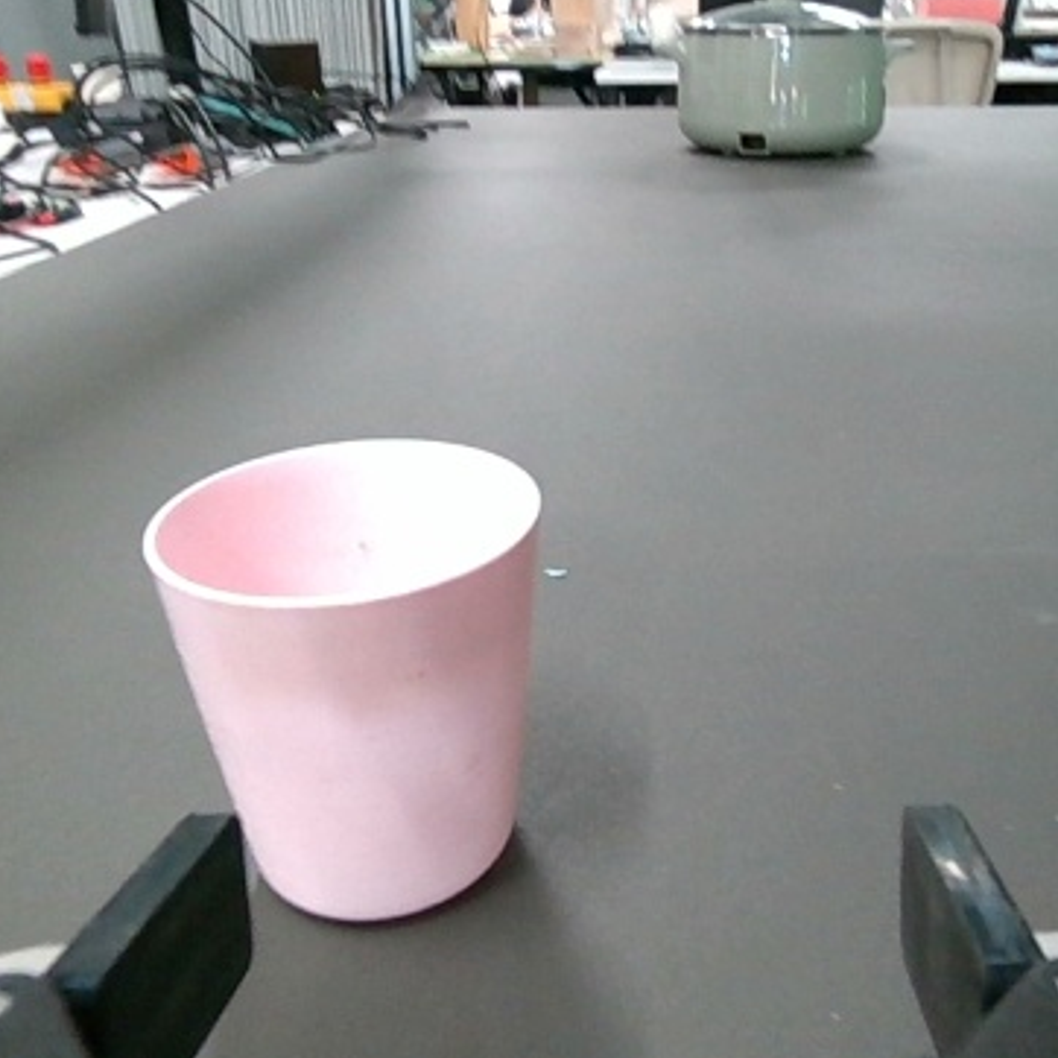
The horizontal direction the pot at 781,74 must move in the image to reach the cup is left.
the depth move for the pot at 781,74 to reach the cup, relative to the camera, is closer
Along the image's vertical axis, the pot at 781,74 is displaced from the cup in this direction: up.
